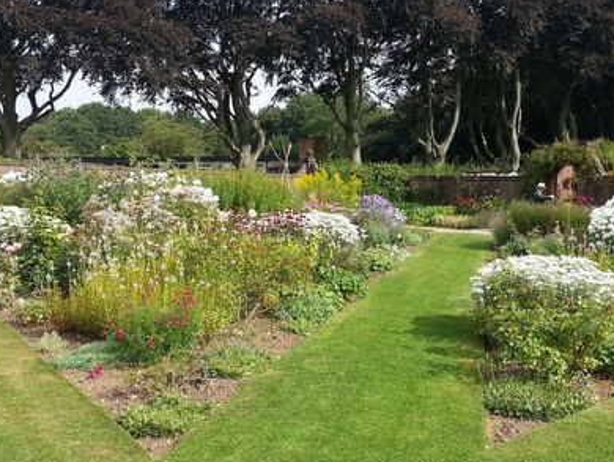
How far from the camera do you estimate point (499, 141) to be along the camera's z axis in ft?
113

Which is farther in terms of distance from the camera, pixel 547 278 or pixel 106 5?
pixel 106 5

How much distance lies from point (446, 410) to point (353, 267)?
15.8ft

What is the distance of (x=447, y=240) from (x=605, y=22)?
1982 centimetres

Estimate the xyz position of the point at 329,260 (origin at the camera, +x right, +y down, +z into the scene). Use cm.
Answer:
(30, 39, 889)

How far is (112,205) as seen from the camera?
27.2 feet

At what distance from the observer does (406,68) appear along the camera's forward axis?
101ft

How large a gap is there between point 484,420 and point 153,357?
265 centimetres

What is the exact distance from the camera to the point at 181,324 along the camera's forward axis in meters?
5.75

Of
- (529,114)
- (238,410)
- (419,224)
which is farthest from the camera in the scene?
(529,114)

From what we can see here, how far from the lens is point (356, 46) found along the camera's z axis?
2851 centimetres

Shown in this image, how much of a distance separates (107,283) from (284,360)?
6.20ft

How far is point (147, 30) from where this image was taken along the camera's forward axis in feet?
89.8

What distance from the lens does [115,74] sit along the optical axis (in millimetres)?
28758

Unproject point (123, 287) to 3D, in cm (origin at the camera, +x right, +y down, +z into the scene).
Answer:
(-166, 52, 648)

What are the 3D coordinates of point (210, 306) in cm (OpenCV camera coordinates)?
(-87, 69, 636)

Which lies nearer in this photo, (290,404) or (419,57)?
(290,404)

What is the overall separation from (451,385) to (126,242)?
3.73 meters

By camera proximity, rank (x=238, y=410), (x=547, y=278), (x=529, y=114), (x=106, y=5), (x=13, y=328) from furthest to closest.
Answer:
(x=529, y=114), (x=106, y=5), (x=13, y=328), (x=547, y=278), (x=238, y=410)

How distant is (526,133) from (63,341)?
37.7 meters

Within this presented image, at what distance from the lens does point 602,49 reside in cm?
2892

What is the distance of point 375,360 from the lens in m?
5.89

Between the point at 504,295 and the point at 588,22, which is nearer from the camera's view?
the point at 504,295
